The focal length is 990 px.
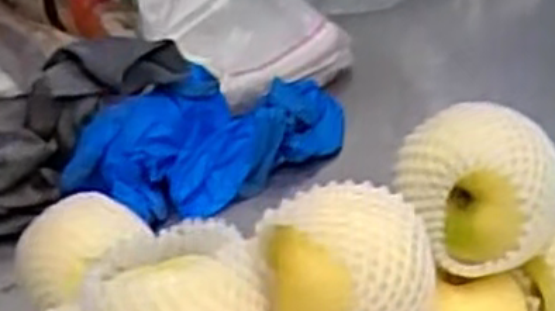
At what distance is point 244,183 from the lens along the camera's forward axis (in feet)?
2.32

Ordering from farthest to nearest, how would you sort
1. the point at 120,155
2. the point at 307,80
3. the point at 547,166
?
the point at 307,80, the point at 120,155, the point at 547,166

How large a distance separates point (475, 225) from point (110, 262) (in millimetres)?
188

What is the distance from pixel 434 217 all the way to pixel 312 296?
94 millimetres

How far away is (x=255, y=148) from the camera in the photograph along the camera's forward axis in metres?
0.71

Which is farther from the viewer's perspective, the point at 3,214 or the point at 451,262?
the point at 3,214

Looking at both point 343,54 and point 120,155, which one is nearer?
point 120,155

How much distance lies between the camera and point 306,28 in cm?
76.7

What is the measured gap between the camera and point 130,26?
722 mm

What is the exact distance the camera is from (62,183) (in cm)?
69.8

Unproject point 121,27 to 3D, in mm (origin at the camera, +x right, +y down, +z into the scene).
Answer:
(-114, -94, 725)

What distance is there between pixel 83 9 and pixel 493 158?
0.35 metres

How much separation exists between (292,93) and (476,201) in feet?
0.88

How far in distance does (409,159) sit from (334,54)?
0.823 ft

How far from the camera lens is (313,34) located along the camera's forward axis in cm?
76.2

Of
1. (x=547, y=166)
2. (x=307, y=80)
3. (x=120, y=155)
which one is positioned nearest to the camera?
(x=547, y=166)

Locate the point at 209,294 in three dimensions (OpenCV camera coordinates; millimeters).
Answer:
(-31, 64, 451)

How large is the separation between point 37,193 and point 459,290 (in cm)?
32.5

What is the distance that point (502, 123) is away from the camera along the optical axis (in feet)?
1.65

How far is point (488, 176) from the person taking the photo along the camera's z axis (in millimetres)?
492

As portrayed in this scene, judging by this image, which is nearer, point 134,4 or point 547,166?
point 547,166

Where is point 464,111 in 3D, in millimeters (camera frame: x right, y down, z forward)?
(99, -23, 520)

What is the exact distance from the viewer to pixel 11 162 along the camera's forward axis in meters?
0.69
